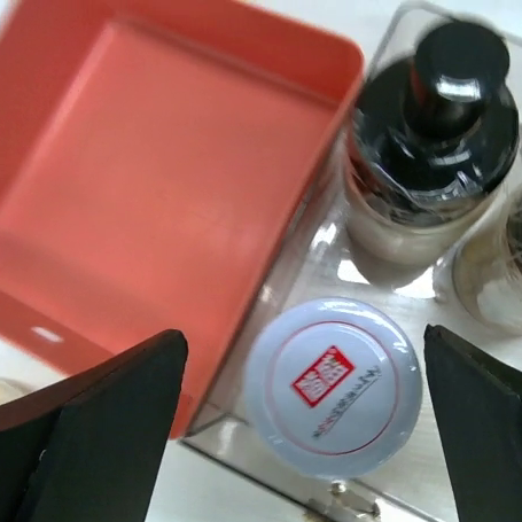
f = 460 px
**Question:** Locate a short white-lidded jar with one point.
**Answer:** (332, 384)

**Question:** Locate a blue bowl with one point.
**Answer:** No blue bowl in view.

